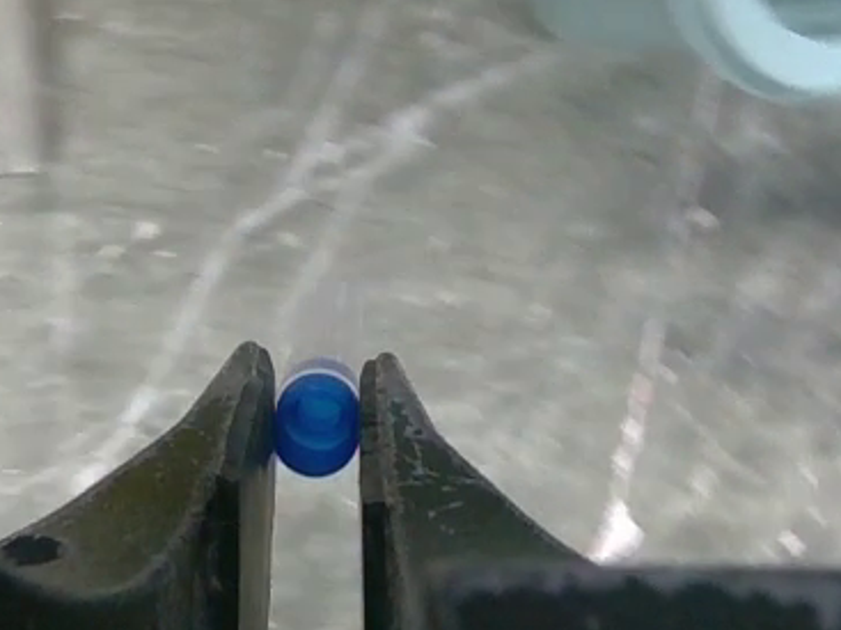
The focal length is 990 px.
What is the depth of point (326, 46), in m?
0.332
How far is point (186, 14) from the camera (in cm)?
32.0
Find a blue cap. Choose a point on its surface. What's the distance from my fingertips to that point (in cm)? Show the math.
Where the fingertips would meet: at (325, 368), depth ≈ 14.9 cm
Blue cap: at (317, 424), depth ≈ 13.0 cm
Ahead = object depth - fingertip depth = 13.0 - 14.9 = -1.9 cm
Right of the fingertips ≈ 0.0 cm
Down from the fingertips ≈ 0.5 cm
Straight-line distance = √(ahead² + right² + down²) = √((-1.9)² + 0.0² + 0.5²) = 2.0 cm
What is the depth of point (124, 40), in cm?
31.6
